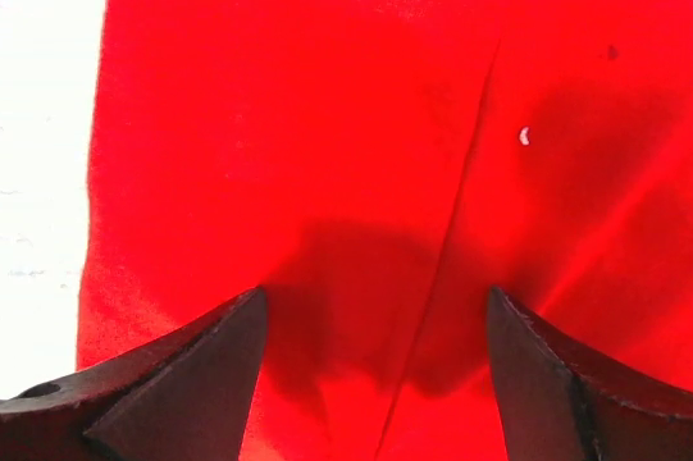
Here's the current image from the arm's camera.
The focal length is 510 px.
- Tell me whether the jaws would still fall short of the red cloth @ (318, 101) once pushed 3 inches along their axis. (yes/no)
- no
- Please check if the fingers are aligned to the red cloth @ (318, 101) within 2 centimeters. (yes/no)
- no
